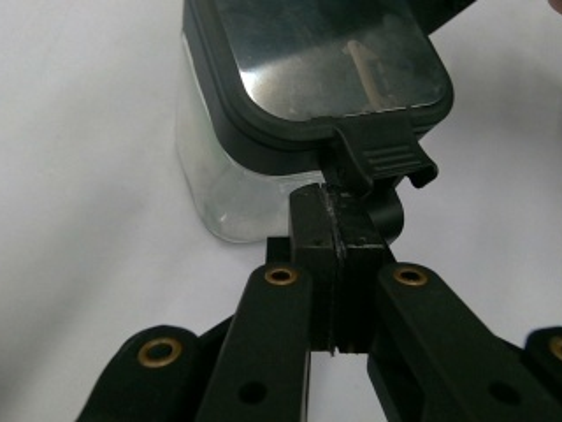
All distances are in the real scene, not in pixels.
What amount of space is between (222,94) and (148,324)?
3.82 inches

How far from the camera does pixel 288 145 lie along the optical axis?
0.098 m

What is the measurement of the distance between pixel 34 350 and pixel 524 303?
0.751ft

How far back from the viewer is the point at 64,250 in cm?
15.1

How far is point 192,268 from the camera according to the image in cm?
16.2

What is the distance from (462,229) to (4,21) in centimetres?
25.8

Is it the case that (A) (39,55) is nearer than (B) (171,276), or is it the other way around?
(B) (171,276)

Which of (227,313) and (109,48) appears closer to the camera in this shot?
(227,313)

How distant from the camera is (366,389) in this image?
0.531ft

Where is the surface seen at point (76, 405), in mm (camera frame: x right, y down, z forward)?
(-72, 68, 133)

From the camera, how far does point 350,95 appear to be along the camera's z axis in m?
0.104

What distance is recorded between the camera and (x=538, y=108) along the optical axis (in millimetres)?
271

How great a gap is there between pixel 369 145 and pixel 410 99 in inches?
1.20

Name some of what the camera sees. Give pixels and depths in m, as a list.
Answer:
- black lid (306, 80): 0.103 m

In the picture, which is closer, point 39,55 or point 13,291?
point 13,291

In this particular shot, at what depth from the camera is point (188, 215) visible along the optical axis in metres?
0.171

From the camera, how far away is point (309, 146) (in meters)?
0.089

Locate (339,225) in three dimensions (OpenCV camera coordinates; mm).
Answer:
(13, 3, 82)
